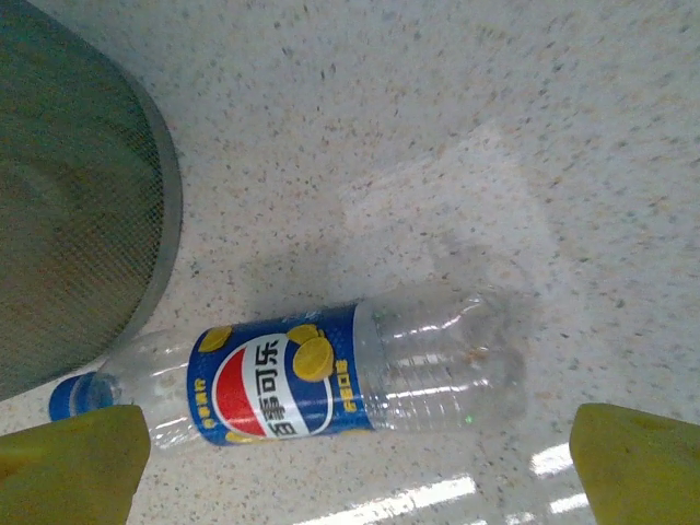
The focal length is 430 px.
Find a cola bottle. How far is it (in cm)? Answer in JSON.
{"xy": [317, 377], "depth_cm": 16.9}
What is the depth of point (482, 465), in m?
0.213
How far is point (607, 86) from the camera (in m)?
0.196
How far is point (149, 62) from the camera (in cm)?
25.2
